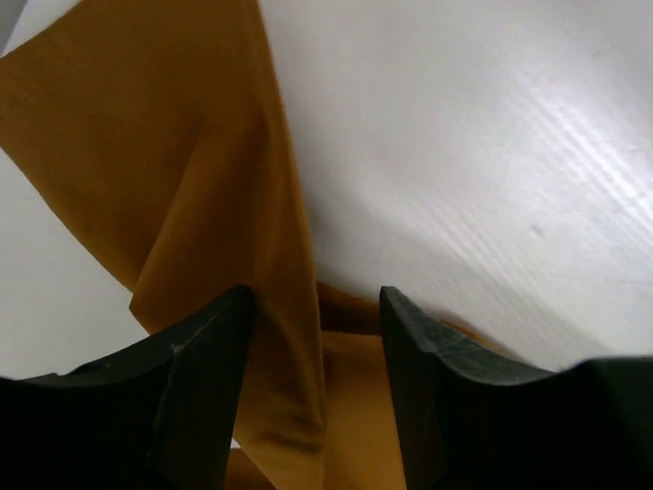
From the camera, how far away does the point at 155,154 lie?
0.650ft

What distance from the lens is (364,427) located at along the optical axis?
0.704ft

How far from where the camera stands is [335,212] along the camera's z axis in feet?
0.656

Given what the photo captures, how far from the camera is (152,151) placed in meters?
0.198

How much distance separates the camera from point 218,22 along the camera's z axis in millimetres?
171

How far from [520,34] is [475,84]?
0.025 metres

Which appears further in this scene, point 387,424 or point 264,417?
point 387,424

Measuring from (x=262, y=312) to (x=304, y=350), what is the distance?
24 mm

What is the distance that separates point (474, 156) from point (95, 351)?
0.253 m

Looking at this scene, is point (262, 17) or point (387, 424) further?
point (387, 424)

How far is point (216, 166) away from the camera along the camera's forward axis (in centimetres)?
18.5

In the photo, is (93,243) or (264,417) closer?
(264,417)

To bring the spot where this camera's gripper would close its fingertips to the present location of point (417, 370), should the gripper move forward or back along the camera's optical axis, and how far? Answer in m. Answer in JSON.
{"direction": "back", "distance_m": 0.059}

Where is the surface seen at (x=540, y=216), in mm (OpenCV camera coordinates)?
(99, -16, 186)

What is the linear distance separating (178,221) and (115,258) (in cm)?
6.0

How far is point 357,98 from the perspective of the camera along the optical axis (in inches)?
7.12

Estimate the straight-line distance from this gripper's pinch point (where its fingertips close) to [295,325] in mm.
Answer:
27

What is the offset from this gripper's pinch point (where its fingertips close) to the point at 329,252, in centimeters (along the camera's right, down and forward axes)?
(0.6, -1.5, 5.8)

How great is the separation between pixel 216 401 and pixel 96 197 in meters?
0.155

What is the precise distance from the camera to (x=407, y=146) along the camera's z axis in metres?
0.185

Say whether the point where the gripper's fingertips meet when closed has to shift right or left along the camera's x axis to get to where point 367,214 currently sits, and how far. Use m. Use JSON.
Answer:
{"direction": "right", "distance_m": 0.025}

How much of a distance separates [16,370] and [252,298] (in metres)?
0.224

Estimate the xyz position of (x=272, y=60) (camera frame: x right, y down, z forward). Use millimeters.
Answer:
(-26, -86, 180)

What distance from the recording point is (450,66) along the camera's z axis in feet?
0.561

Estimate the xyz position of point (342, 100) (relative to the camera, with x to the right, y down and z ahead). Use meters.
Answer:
(0.006, -0.069, 0.182)
